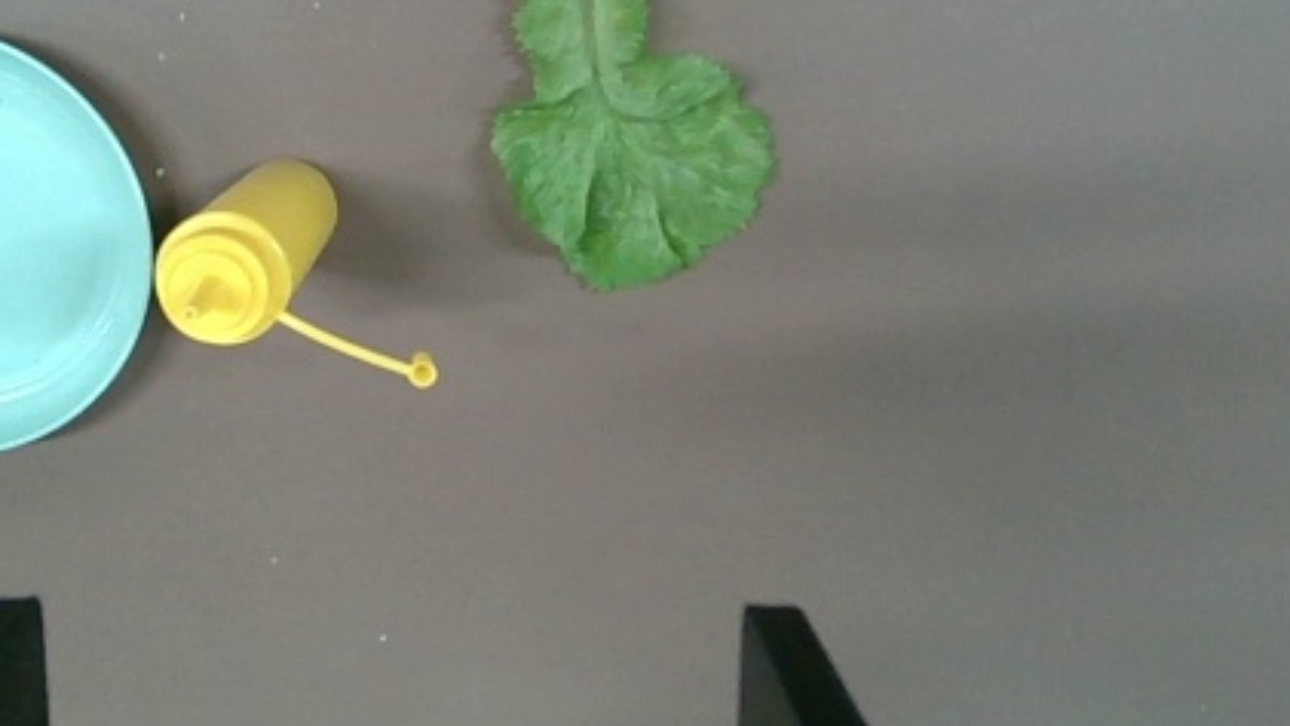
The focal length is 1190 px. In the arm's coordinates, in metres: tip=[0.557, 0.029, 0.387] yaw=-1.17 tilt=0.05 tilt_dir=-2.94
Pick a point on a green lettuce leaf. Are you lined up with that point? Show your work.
Green lettuce leaf: at (635, 157)
Where the gripper would land: (459, 194)
Error right in the picture ≈ 0.080 m
Error up in the picture ≈ 0.018 m
Picture right, in the arm's axes = (cos(yaw), sin(yaw)) = (cos(-1.17), sin(-1.17)) = (0.390, -0.921)
Picture up, in the arm's axes = (-sin(yaw), cos(yaw)) = (0.921, 0.390)
Move = error right × picture right + error up × picture up = 0.080 × (0.390, -0.921) + 0.018 × (0.921, 0.390) = (0.048, -0.067) m
New position = tip + move = (0.557, 0.029) + (0.048, -0.067) = (0.605, -0.038) m
Distance to move = √(0.048² + (-0.067)²) = 0.082 m
Lined up (within 0.02 m)? 0.082 ≥ 0.02, so no
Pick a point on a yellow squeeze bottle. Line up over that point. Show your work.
Yellow squeeze bottle: at (234, 264)
Where the gripper would land: (459, 194)
Error right in the picture ≈ -0.072 m
Error up in the picture ≈ 0.001 m
Picture right, in the arm's axes = (cos(yaw), sin(yaw)) = (cos(-1.17), sin(-1.17)) = (0.390, -0.921)
Picture up, in the arm's axes = (-sin(yaw), cos(yaw)) = (0.921, 0.390)
Move = error right × picture right + error up × picture up = -0.072 × (0.390, -0.921) + 0.001 × (0.921, 0.390) = (-0.027, 0.067) m
New position = tip + move = (0.557, 0.029) + (-0.027, 0.067) = (0.530, 0.096) m
Distance to move = √((-0.027)² + 0.067²) = 0.072 m
Lined up to begin with (within 0.02 m)? 0.072 ≥ 0.02, so no
